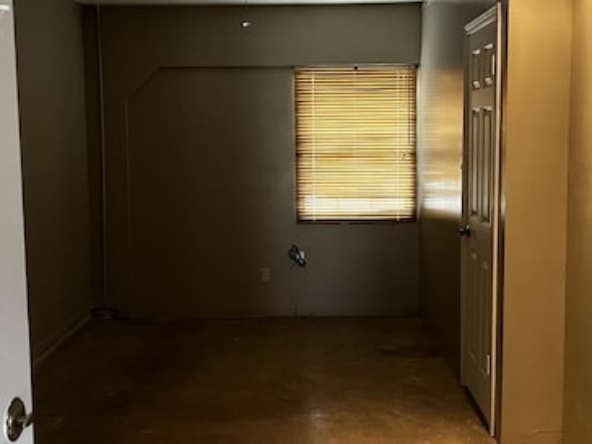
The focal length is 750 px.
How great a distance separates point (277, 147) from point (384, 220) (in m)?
1.00

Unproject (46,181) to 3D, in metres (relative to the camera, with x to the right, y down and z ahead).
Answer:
(-1.60, -0.26, 4.82)

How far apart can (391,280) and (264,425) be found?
7.66 ft

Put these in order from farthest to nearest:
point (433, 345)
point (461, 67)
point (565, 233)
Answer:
point (433, 345)
point (461, 67)
point (565, 233)

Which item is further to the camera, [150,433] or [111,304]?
[111,304]

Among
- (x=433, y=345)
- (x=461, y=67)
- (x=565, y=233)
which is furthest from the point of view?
(x=433, y=345)

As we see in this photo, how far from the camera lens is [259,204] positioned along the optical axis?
577 centimetres

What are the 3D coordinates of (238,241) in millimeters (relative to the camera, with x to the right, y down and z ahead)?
(-445, 149, 5809)

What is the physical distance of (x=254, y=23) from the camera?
552 cm

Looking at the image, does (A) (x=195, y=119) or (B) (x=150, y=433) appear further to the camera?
(A) (x=195, y=119)

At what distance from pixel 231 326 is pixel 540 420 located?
2.80 meters

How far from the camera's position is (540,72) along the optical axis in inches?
123

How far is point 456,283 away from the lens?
4.39 metres

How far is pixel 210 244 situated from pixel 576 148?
334 cm

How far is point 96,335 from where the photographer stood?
5417mm

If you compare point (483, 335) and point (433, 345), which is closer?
point (483, 335)

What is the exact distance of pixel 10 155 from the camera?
1.12 metres

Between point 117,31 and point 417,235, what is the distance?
8.98ft

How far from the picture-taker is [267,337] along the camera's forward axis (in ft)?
17.4

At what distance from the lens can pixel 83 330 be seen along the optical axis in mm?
5528

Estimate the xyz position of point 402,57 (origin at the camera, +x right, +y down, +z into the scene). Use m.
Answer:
(0.80, -1.23, 5.53)

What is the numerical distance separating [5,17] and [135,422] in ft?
9.94

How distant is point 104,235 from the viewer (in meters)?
5.79
